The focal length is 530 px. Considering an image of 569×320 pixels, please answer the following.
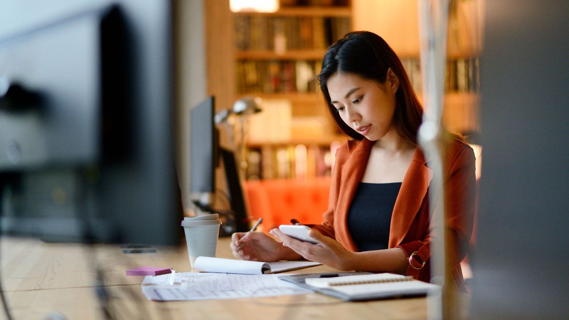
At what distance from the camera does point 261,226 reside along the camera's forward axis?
235cm

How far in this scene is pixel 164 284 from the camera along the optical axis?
1038 mm

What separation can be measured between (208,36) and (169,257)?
2.30 meters

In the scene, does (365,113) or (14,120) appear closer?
(14,120)

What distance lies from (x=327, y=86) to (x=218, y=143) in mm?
928

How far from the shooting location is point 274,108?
405 cm

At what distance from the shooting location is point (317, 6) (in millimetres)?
4188

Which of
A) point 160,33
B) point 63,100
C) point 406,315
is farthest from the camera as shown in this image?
point 406,315

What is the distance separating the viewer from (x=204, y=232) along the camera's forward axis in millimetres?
1349

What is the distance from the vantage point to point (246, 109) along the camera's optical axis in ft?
8.15

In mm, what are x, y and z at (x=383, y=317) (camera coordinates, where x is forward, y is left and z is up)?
(756, -140, -223)

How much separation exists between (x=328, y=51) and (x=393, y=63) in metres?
0.20

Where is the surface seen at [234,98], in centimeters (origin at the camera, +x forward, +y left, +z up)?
(358, 34, 42)

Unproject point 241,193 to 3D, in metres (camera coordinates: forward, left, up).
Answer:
(2.44, 0.20, -0.15)

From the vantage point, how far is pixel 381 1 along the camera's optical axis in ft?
14.3

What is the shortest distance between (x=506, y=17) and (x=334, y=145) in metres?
3.60

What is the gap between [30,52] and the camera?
0.65 meters

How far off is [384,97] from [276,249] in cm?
58

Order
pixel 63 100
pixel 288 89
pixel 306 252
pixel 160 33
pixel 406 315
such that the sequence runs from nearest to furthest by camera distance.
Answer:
pixel 160 33 → pixel 63 100 → pixel 406 315 → pixel 306 252 → pixel 288 89

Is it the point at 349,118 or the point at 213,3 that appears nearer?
the point at 349,118

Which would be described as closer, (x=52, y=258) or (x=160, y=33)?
(x=160, y=33)

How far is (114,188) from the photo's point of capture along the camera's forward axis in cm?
58

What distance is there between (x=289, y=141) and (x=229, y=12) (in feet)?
3.54
